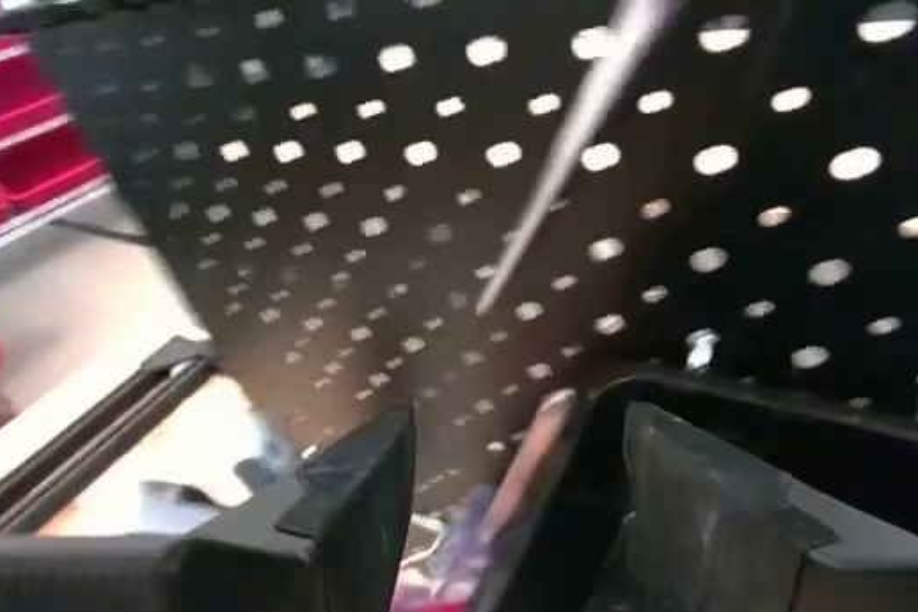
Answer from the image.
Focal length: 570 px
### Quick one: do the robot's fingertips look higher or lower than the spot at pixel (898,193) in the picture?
In the picture, the robot's fingertips appear lower than the spot at pixel (898,193).

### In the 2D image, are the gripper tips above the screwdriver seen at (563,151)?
No.

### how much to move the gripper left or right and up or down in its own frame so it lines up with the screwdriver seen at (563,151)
Shift 1.1 cm right and 4.6 cm up.

